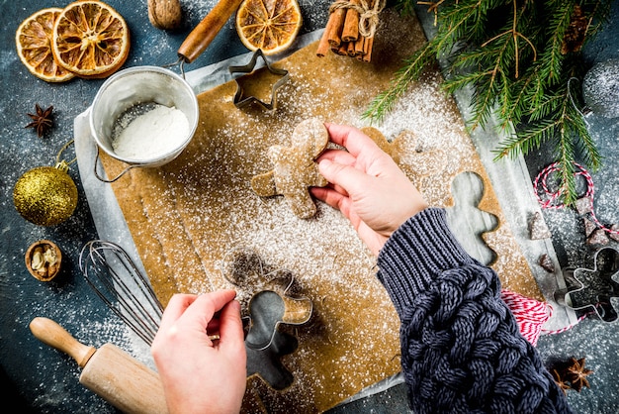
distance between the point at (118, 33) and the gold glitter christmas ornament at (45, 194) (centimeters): 18
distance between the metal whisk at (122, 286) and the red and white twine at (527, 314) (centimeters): 39
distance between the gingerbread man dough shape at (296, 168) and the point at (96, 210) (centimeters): 20
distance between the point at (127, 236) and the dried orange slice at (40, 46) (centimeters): 21
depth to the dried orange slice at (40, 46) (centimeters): 66
